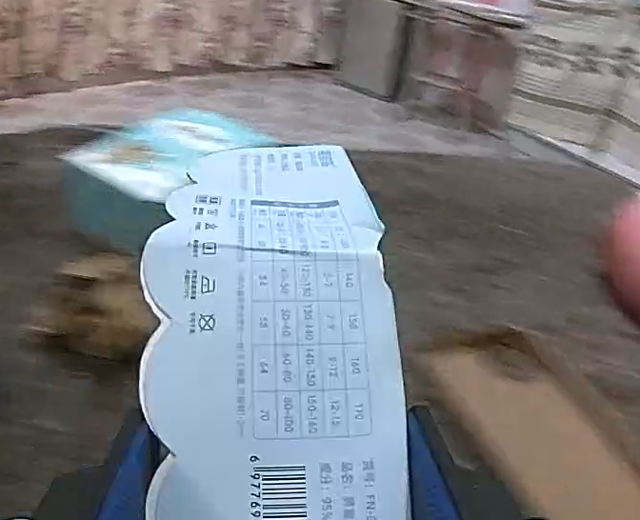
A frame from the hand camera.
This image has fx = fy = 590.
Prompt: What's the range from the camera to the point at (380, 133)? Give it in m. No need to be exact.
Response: 2.31

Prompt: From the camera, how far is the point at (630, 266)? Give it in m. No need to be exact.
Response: 0.36

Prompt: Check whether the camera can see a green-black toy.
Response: Nope.

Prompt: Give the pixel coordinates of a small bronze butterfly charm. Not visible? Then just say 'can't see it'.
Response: can't see it

